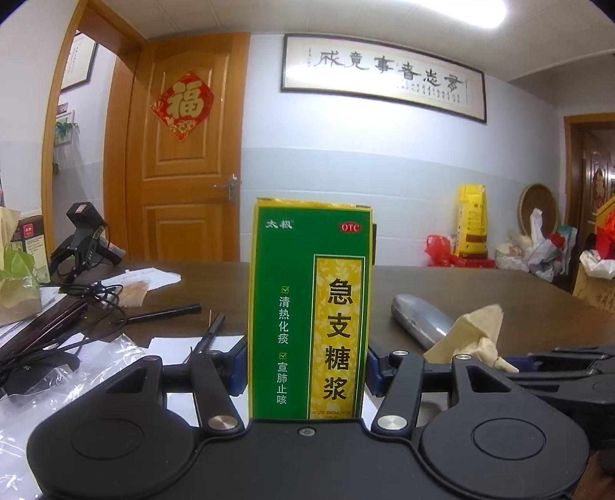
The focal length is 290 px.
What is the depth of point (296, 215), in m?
0.116
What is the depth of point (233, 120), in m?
1.572
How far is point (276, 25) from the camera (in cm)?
139.5
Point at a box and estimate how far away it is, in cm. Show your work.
Location: (310, 266)
Endpoints: (249, 308), (368, 313)
Size in pixels = √((368 − 249)² + (313 − 308)²) = 119 px
Actual size ≈ 4.9 cm
Distance from the camera = focal length × actual size / size in pixels = 290 × 4.9 / 119 = 11.9 cm
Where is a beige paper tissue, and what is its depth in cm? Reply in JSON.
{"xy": [475, 334], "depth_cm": 19.3}
